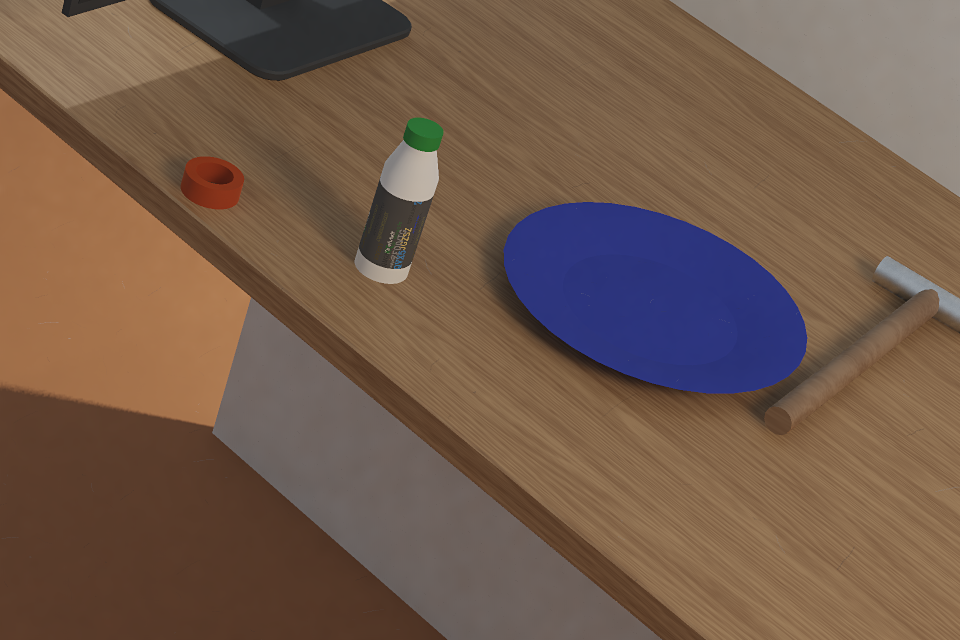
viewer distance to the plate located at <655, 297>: 221 centimeters
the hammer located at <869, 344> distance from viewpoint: 220 centimeters
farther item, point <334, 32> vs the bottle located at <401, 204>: Point <334, 32>
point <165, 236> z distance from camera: 373 centimeters
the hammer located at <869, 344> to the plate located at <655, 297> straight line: 19 centimeters
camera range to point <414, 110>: 236 centimeters
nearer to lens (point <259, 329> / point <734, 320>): Point <734, 320>
